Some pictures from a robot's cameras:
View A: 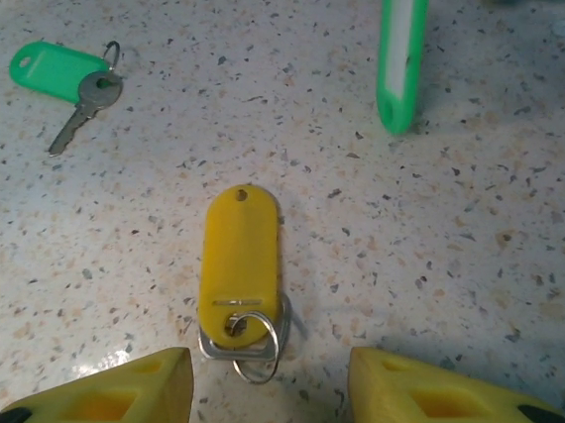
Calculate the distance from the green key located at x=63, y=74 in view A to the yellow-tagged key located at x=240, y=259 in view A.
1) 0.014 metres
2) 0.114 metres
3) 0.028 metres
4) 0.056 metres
2
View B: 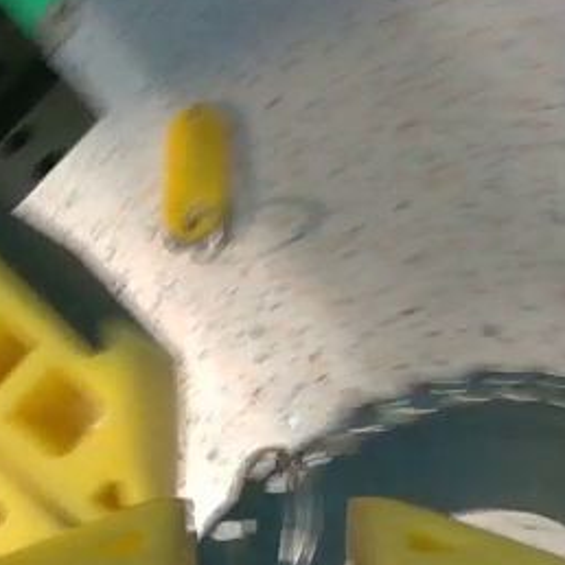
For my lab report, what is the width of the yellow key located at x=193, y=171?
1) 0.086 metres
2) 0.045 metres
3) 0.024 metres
3
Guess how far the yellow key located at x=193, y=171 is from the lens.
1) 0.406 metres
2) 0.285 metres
2
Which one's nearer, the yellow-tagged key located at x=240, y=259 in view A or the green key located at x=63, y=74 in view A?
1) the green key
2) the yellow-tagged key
2
